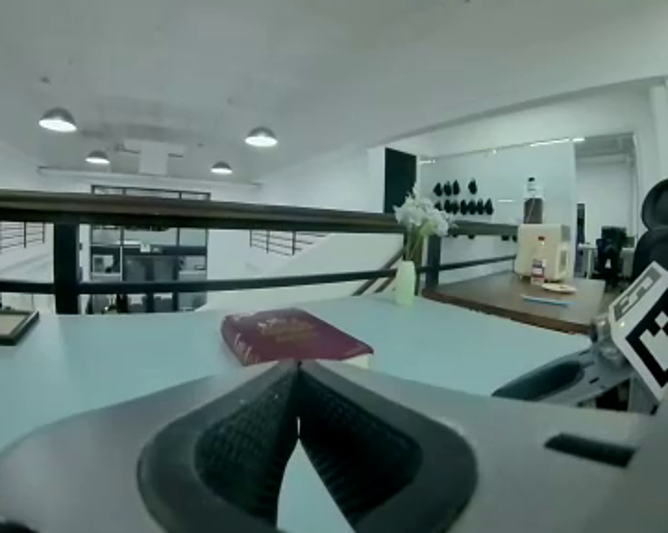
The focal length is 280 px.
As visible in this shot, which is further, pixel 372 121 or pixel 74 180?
pixel 74 180

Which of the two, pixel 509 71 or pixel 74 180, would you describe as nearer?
pixel 509 71

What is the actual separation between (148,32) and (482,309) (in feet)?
13.55

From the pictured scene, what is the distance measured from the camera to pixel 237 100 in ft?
13.08

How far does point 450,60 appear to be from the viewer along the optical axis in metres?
2.47

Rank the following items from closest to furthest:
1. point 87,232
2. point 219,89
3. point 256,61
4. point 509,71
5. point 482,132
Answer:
point 509,71, point 256,61, point 219,89, point 482,132, point 87,232

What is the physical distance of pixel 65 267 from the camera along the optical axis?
48.7 cm

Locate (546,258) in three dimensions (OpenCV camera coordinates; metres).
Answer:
(0.994, -0.013, 1.179)

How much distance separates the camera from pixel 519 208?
3.96m

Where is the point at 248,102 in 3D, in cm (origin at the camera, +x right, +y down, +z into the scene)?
(-139.7, -277.8, 408.0)

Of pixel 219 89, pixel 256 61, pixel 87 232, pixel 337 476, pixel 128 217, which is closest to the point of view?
pixel 337 476

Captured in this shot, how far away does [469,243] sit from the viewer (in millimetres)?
4416

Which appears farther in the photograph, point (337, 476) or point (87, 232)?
point (87, 232)

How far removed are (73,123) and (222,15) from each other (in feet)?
7.60

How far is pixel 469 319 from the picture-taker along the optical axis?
0.69 meters

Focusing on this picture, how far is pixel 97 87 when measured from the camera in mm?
2779

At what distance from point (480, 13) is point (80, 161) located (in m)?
7.15

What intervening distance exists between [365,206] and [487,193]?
6.744 ft

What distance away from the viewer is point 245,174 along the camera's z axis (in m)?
5.64

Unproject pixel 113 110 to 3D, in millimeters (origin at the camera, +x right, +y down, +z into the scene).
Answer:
(-3759, -2641, 3436)

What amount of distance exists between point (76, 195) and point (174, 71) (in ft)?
13.02

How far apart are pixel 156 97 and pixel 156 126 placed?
1.03m

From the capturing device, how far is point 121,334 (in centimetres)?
42.4
